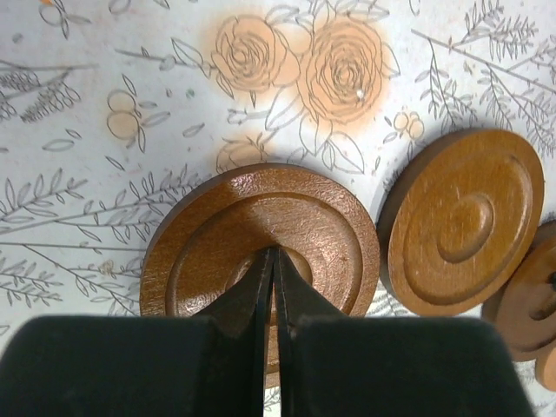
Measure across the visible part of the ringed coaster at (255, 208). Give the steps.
Actual size ≈ 9.8 cm
Edge pixels: (152, 241), (377, 239)
Apparent size = sqrt((377 - 152)^2 + (241 - 239)^2) = 225 px
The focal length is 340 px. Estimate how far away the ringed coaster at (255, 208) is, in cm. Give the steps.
Distance = focal length * actual size / apparent size = 340 * 9.8 / 225 = 14.8 cm
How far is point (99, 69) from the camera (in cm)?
11.0
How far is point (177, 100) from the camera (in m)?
0.12
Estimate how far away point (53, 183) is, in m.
0.12
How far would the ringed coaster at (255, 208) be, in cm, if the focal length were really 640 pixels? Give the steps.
Distance = focal length * actual size / apparent size = 640 * 9.8 / 225 = 27.9 cm
